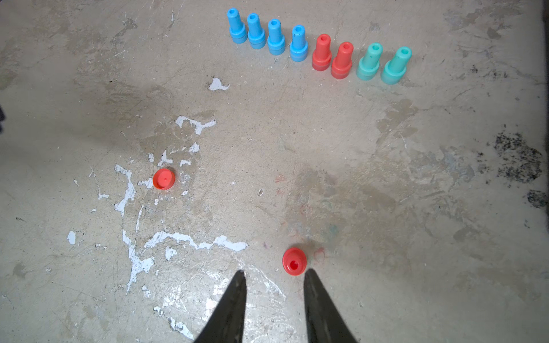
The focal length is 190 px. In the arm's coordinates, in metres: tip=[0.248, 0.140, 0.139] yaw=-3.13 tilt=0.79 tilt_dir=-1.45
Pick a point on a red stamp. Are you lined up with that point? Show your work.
Red stamp: at (294, 261)
Going straight down, the gripper lands at: (285, 260)
Error right in the image ≈ 0.009 m
Error up in the image ≈ -0.001 m
Image right, in the arm's axes = (cos(yaw), sin(yaw)) = (cos(-3.13), sin(-3.13)) = (-1.000, -0.012)
Image up, in the arm's axes = (-sin(yaw), cos(yaw)) = (0.012, -1.000)
Move = error right · image right + error up · image up = 0.009 · (-1.000, -0.012) + (-0.001) · (0.012, -1.000) = (-0.009, 0.001) m
Goal = tip + move = (0.248, 0.140) + (-0.009, 0.001) = (0.239, 0.141) m
Length of the move = √((-0.009)² + 0.001²) = 0.009 m
Lined up (within 0.02 m)? 0.009 < 0.02, so yes
